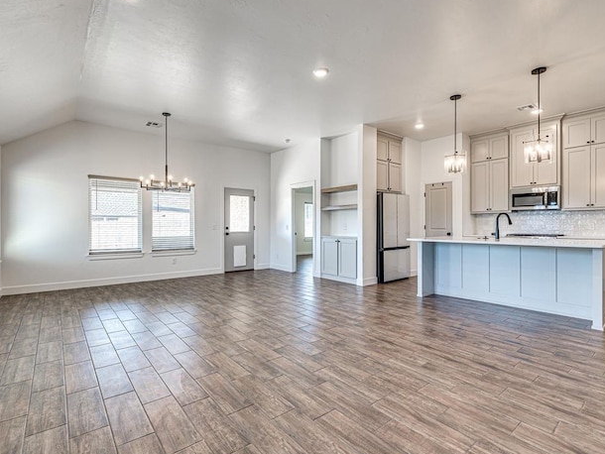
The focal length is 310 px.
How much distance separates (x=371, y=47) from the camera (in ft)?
11.1

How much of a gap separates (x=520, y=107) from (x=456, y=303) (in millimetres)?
3420

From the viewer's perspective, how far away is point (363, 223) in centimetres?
617

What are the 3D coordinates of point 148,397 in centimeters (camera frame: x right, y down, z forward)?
(-109, 121, 219)

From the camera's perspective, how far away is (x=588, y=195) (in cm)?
544

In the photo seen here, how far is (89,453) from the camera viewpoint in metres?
1.64

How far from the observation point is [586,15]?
288 centimetres

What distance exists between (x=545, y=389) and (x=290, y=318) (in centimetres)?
262

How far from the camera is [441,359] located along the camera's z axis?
110 inches

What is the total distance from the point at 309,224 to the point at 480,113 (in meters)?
8.19

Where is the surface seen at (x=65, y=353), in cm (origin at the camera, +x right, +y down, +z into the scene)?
(-228, 122, 298)

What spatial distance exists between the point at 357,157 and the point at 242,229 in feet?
11.7

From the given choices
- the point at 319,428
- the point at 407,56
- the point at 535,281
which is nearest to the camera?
the point at 319,428

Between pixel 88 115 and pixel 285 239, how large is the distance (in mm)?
4863

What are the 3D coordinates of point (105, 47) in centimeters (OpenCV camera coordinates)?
(-210, -192, 335)

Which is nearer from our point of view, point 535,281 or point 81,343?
point 81,343

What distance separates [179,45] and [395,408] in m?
3.89

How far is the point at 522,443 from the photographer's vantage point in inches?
67.7

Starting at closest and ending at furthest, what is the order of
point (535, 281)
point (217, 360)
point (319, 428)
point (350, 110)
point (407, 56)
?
point (319, 428) → point (217, 360) → point (407, 56) → point (535, 281) → point (350, 110)

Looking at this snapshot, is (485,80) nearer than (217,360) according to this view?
No

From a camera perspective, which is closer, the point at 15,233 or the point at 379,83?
the point at 379,83

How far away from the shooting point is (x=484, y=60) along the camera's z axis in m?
3.67

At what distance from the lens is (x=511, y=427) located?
1858mm
